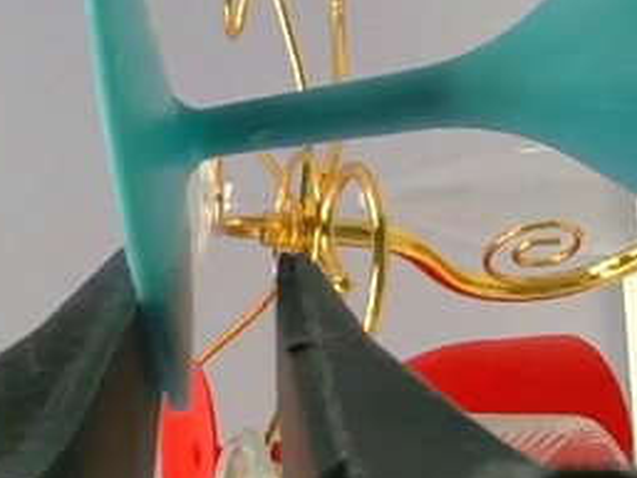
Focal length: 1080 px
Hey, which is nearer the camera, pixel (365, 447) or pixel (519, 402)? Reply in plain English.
Looks like pixel (365, 447).

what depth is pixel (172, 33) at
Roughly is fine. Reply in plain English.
The depth is 67 centimeters.

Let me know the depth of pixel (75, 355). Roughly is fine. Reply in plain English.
10 centimeters from the camera.

